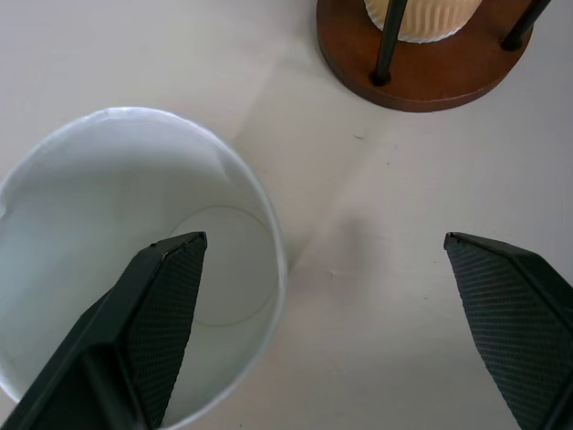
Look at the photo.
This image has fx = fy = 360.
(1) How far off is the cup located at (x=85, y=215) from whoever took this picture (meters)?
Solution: Roughly 0.112 meters from the viewpoint.
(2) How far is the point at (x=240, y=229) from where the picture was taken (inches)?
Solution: Roughly 6.4 inches.
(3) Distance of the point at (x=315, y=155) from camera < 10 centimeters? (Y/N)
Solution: N.
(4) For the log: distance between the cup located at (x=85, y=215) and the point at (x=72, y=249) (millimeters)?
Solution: Roughly 11 millimeters.
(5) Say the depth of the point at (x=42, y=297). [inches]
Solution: Around 3.9 inches.
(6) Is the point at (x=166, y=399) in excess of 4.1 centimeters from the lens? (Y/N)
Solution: Y.
